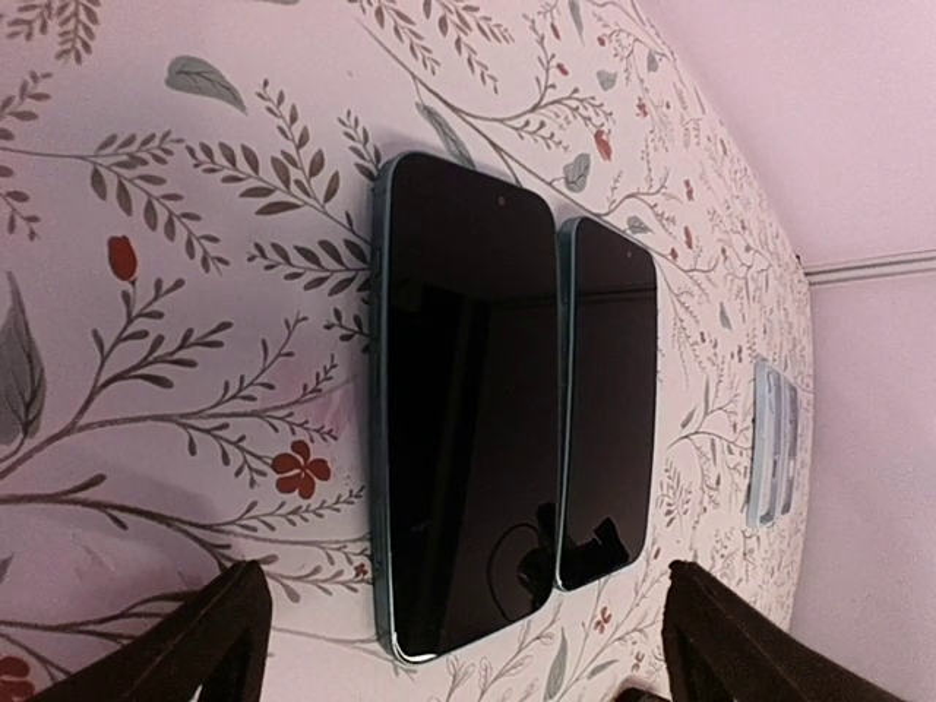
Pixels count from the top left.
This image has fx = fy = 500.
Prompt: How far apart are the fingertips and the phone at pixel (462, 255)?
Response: 90 mm.

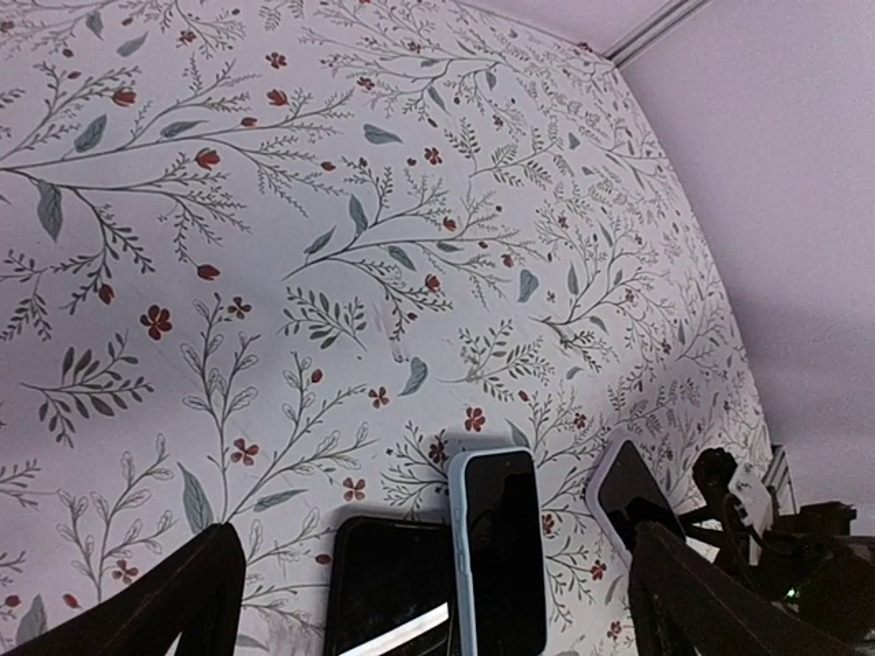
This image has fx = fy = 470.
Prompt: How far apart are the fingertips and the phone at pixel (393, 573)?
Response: 153 mm.

